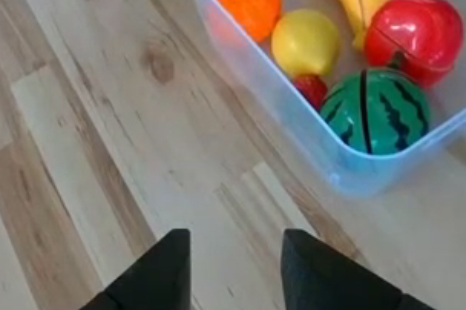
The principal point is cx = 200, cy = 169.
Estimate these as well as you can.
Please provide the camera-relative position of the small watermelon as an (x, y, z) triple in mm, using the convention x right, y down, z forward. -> 99, -31, 277
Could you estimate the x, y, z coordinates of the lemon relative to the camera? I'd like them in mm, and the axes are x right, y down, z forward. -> 67, -82, 313
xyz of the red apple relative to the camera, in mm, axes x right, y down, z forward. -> 130, -79, 297
